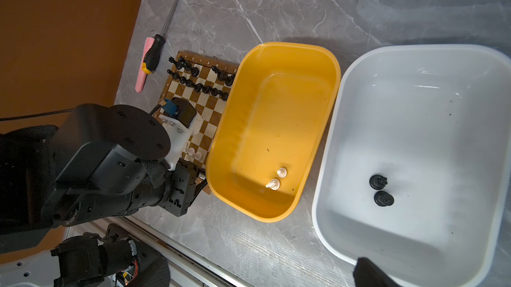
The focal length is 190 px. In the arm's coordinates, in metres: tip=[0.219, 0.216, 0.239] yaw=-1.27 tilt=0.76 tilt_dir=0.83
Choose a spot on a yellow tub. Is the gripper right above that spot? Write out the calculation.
Yellow tub: pixel (289, 45)
Where the gripper would land: (313, 222)
Offset right in the picture ≈ -0.024 m
Offset up in the picture ≈ 0.237 m
Picture right, in the arm's axes = (cos(yaw), sin(yaw)) = (cos(-1.27), sin(-1.27)) = (0.296, -0.955)
Picture up, in the arm's axes = (-sin(yaw), cos(yaw)) = (0.955, 0.296)
Move = offset right · picture right + offset up · picture up = -0.024 · (0.296, -0.955) + 0.237 · (0.955, 0.296) = (0.219, 0.093) m
New position = tip + move = (0.219, 0.216) + (0.219, 0.093) = (0.438, 0.309) m
Distance to move = √(0.219² + 0.093²) = 0.238 m
Lined up (within 0.02 m)? 0.238 ≥ 0.02, so no
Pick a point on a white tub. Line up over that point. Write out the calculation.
White tub: pixel (422, 48)
Where the gripper would land: (313, 222)
Offset right in the picture ≈ 0.129 m
Offset up in the picture ≈ 0.184 m
Picture right, in the arm's axes = (cos(yaw), sin(yaw)) = (cos(-1.27), sin(-1.27)) = (0.296, -0.955)
Picture up, in the arm's axes = (-sin(yaw), cos(yaw)) = (0.955, 0.296)
Move = offset right · picture right + offset up · picture up = 0.129 · (0.296, -0.955) + 0.184 · (0.955, 0.296) = (0.214, -0.069) m
New position = tip + move = (0.219, 0.216) + (0.214, -0.069) = (0.433, 0.147) m
Distance to move = √(0.214² + (-0.069)²) = 0.225 m
Lined up to begin with (within 0.02 m)? 0.225 ≥ 0.02, so no
